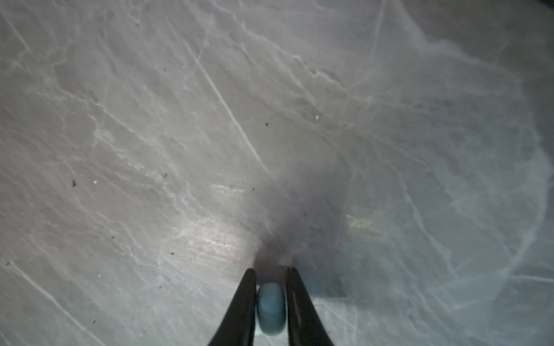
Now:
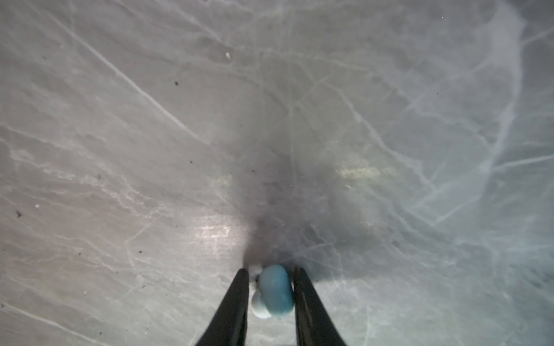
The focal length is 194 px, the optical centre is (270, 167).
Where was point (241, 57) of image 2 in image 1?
[327, 122]
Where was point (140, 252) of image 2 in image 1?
[172, 253]
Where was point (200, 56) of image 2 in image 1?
[295, 111]
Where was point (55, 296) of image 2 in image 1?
[67, 271]
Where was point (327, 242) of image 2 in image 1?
[350, 297]
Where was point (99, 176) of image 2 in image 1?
[165, 175]
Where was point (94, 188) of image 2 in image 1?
[156, 183]
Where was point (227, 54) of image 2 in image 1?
[316, 117]
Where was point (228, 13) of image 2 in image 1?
[329, 88]
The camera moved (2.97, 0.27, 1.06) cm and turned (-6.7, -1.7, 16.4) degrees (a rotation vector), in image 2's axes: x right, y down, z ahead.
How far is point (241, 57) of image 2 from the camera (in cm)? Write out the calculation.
In image 1: (327, 122)
Lens distortion: small, but non-square pixels can throw off triangulation
Depth by eye ≈ 6.9 cm
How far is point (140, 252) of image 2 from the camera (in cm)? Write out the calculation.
In image 1: (172, 253)
Lens distortion: small
With the camera's turn undone = (172, 253) rotated by (6.7, 1.7, -16.4) degrees = (207, 248)
Parallax in x = 207 - 140 = 67 px
Pixels from centre = 207 - 270 = -63 px
Depth = (focal length × move right - pixels from centre × move ahead) / parallax = (194 × 2.97 - (-63) × 1.06) / 67 = (576.18 - (-66.78)) / 67 = 642.96 / 67 = 9.6 cm
